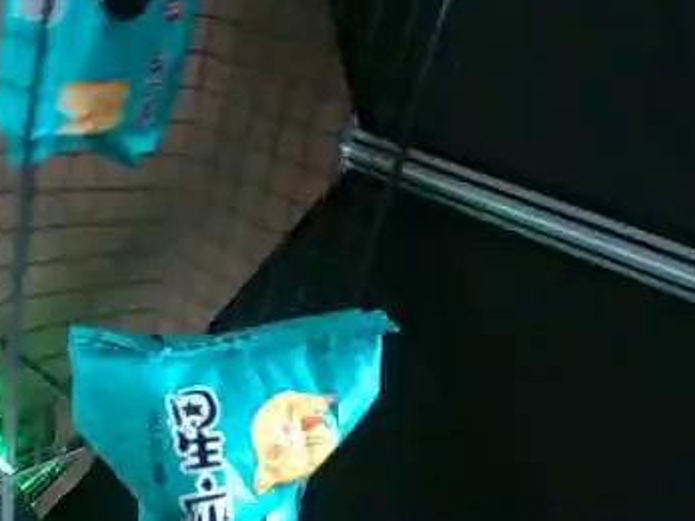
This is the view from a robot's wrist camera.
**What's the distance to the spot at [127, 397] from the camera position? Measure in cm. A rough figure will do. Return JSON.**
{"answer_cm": 12}

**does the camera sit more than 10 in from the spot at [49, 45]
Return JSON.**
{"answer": false}

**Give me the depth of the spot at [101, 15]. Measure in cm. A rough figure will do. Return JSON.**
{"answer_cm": 20}

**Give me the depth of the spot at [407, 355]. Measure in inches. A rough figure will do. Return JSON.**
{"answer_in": 36}

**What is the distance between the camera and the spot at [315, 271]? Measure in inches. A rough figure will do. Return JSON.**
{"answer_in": 39}

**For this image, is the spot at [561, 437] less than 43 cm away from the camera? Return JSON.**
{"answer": false}

